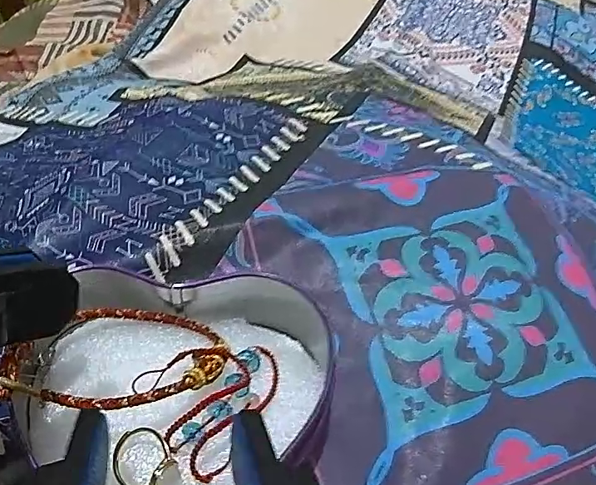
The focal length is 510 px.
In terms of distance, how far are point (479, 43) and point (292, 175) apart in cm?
38.7

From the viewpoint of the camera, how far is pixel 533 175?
269mm

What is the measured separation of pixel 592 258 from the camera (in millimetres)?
215

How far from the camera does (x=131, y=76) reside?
42.7cm

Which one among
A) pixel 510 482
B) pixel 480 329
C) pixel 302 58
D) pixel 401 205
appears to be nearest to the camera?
pixel 510 482

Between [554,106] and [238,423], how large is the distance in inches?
19.28

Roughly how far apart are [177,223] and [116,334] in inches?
2.51

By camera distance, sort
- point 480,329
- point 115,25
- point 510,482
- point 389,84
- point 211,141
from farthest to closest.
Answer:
1. point 115,25
2. point 389,84
3. point 211,141
4. point 480,329
5. point 510,482

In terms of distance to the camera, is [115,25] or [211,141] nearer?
[211,141]

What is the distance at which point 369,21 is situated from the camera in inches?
20.93

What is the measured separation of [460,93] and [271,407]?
15.82 inches

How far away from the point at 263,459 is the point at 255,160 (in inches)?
6.78

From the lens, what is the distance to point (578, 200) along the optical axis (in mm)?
258

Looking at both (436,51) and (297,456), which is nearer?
(297,456)

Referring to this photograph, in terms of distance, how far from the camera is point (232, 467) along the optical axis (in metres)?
0.111

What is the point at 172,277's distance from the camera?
196 mm

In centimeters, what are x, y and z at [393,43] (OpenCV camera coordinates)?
(11.0, -20.8, 51.1)

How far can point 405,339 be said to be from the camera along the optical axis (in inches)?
7.34

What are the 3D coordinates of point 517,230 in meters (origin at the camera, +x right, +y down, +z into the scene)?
(0.100, -0.007, 0.217)

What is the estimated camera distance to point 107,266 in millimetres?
191

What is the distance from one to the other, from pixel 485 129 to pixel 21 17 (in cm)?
104.2

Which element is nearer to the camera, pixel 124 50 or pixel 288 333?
pixel 288 333

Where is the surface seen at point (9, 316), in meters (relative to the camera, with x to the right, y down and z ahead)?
(-0.062, 0.015, 0.097)
